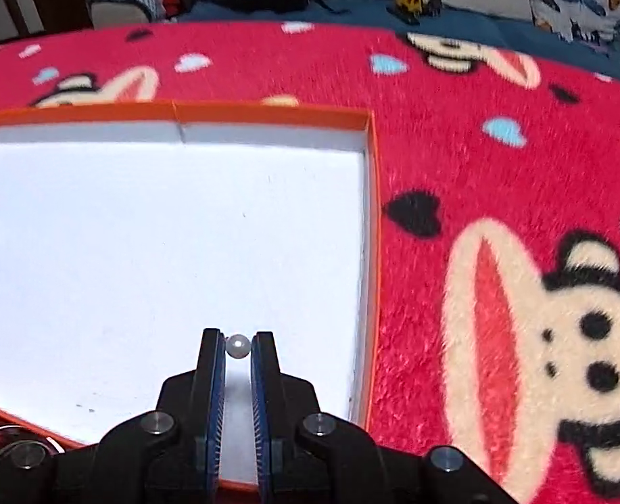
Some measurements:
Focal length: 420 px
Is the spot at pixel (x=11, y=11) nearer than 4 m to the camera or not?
Yes
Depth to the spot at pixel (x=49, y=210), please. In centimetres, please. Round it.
21 cm
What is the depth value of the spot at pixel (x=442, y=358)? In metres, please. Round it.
0.17 m
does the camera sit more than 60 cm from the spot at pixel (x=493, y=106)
No
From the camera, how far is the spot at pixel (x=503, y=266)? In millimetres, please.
196 mm
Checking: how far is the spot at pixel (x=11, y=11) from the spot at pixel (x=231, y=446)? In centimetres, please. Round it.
284 cm
